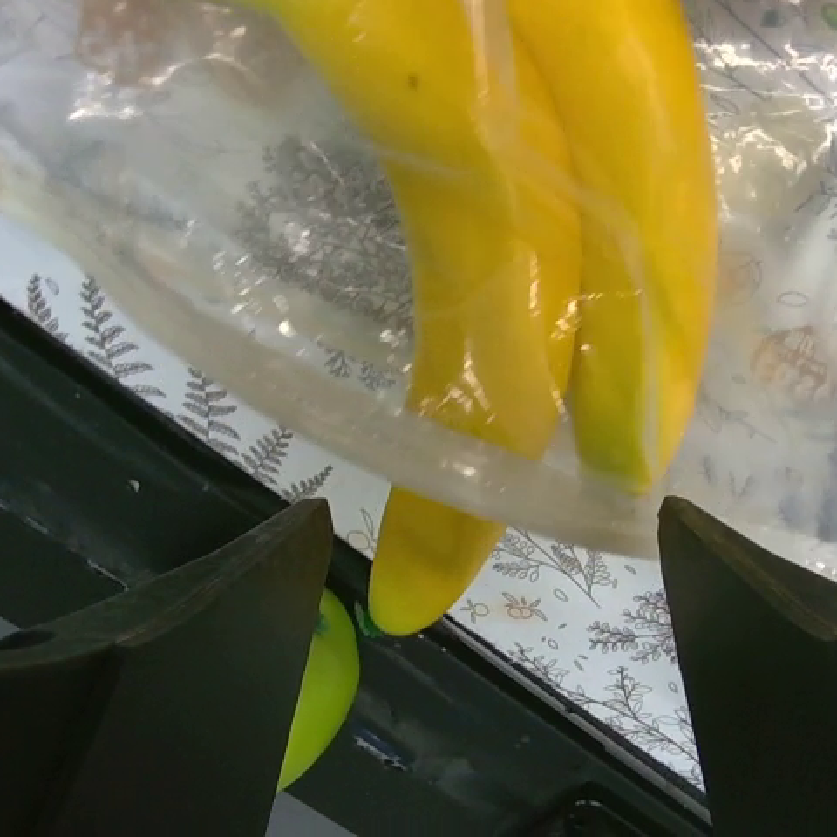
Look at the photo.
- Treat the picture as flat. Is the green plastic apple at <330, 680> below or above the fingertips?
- below
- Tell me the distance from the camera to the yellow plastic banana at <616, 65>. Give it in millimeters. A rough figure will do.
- approximately 129 mm
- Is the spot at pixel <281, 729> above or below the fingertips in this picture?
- below
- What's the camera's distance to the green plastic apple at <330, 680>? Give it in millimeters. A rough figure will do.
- approximately 218 mm
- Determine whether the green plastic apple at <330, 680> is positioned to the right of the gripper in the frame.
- no
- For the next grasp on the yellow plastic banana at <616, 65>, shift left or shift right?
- right
